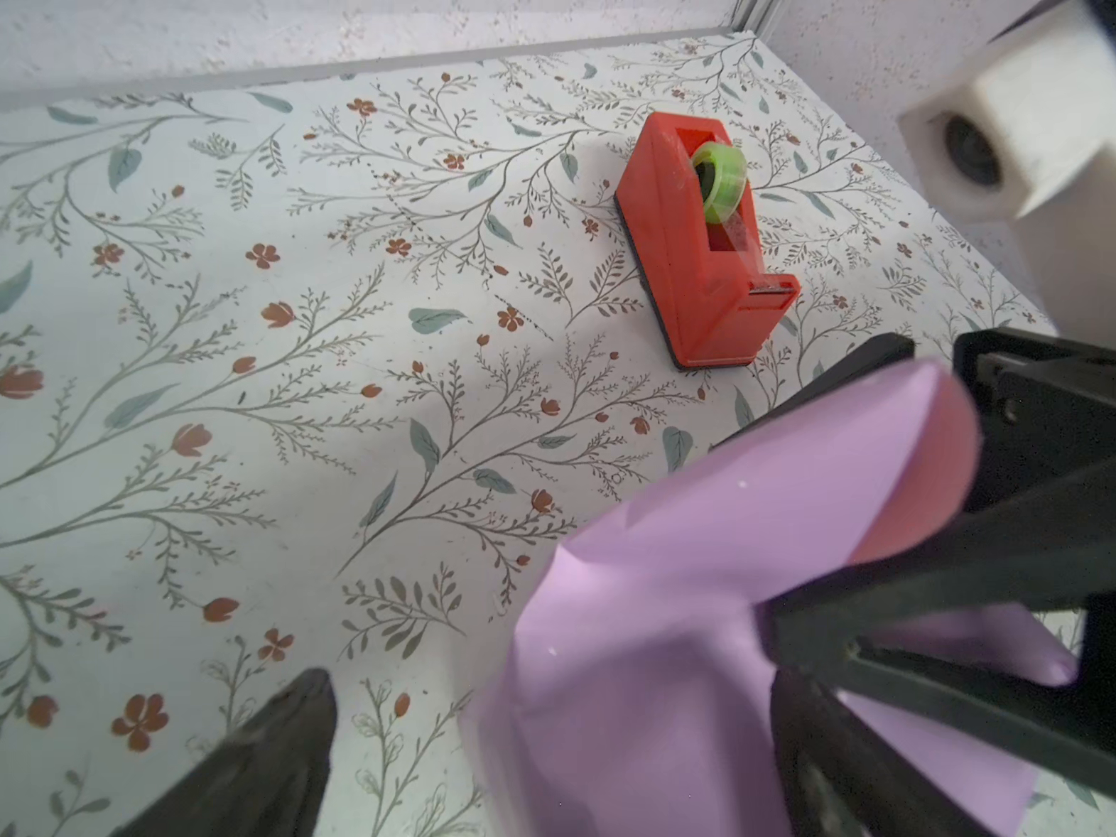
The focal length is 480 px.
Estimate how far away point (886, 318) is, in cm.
39.3
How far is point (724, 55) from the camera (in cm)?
52.7
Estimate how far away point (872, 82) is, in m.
0.556
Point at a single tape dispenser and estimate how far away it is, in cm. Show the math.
Pixel: (707, 279)
Edge pixels: (659, 111), (751, 361)
Apparent size = √((751 − 659)² + (361 − 111)²) = 266 px
Actual size ≈ 16.4 cm
Distance = focal length × actual size ÷ apparent size = 480 × 16.4 ÷ 266 = 29.6 cm
